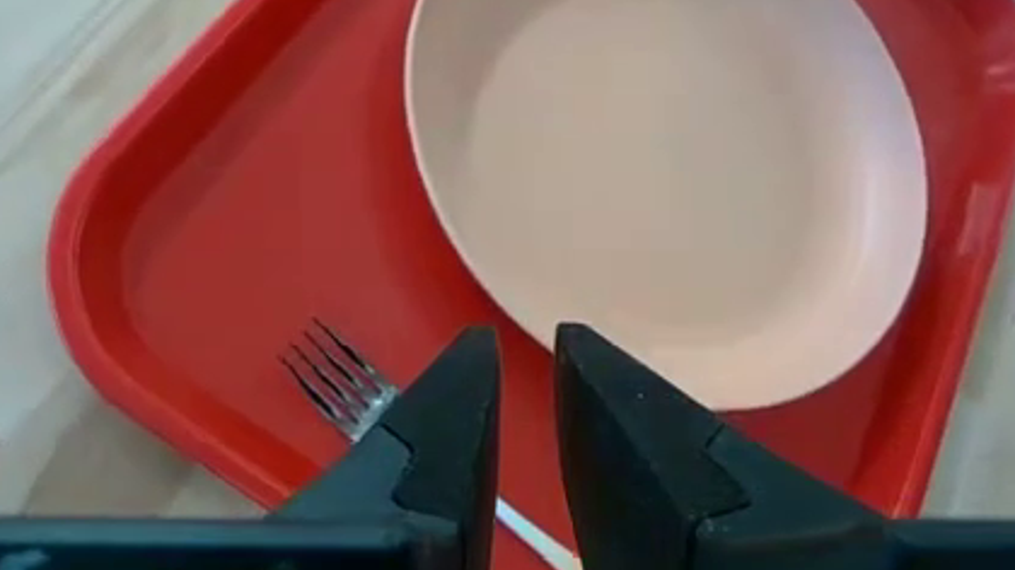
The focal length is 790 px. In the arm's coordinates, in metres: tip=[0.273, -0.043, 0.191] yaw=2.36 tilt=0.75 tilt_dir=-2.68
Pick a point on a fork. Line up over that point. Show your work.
Fork: pixel (346, 387)
Where the gripper would land: (332, 457)
Error right in the image ≈ 0.004 m
Error up in the image ≈ 0.026 m
Image right, in the arm's axes = (cos(yaw), sin(yaw)) = (cos(2.36), sin(2.36)) = (-0.710, 0.704)
Image up, in the arm's axes = (-sin(yaw), cos(yaw)) = (-0.704, -0.710)
Move = error right * image right + error up * image up = 0.004 * (-0.710, 0.704) + 0.026 * (-0.704, -0.710) = (-0.021, -0.016) m
Goal = tip + move = (0.273, -0.043) + (-0.021, -0.016) = (0.252, -0.059) m
Distance to move = sqrt((-0.021)^2 + (-0.016)^2) = 0.026 m
Already lined up (within 0.02 m)? 0.026 >= 0.02, so no
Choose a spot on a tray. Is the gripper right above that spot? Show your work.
Tray: pixel (245, 220)
Where the gripper would land: (332, 457)
Error right in the image ≈ -0.040 m
Error up in the image ≈ 0.089 m
Image right, in the arm's axes = (cos(yaw), sin(yaw)) = (cos(2.36), sin(2.36)) = (-0.710, 0.704)
Image up, in the arm's axes = (-sin(yaw), cos(yaw)) = (-0.704, -0.710)
Move = error right * image right + error up * image up = -0.040 * (-0.710, 0.704) + 0.089 * (-0.704, -0.710) = (-0.034, -0.091) m
Goal = tip + move = (0.273, -0.043) + (-0.034, -0.091) = (0.239, -0.134) m
Distance to move = sqrt((-0.034)^2 + (-0.091)^2) = 0.097 m
Lined up (within 0.02 m)? 0.097 >= 0.02, so no
